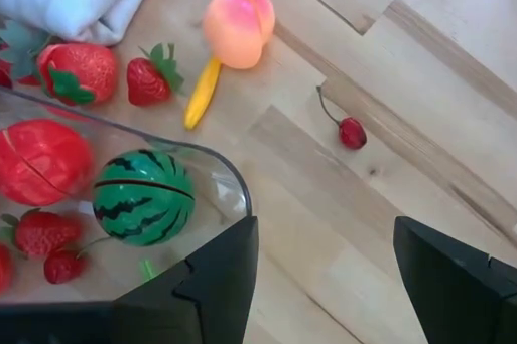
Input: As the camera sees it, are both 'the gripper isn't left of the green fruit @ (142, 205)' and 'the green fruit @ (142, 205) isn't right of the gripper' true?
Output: yes
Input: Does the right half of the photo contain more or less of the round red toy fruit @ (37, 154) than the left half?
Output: less
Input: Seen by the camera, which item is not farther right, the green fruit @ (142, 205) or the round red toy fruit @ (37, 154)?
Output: the round red toy fruit
